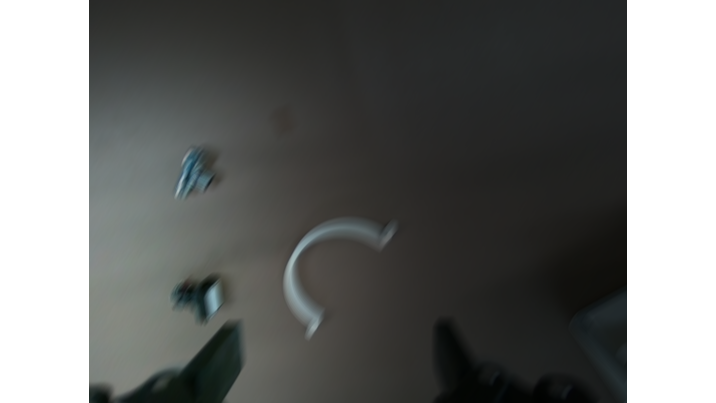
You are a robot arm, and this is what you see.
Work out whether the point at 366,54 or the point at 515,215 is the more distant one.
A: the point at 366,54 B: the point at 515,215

B: the point at 515,215

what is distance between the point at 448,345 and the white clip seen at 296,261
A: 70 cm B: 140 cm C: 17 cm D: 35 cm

D: 35 cm

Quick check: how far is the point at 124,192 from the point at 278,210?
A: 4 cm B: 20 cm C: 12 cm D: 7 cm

B: 20 cm

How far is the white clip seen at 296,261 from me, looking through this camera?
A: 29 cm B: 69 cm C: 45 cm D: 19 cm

C: 45 cm

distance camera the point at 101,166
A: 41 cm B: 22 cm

A: 41 cm

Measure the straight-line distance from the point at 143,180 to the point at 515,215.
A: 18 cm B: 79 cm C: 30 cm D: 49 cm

D: 49 cm

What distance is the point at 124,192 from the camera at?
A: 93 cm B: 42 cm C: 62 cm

B: 42 cm

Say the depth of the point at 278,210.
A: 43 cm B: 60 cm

A: 43 cm

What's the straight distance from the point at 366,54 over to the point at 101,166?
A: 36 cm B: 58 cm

A: 36 cm

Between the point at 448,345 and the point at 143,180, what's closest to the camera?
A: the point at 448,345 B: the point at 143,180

A: the point at 448,345

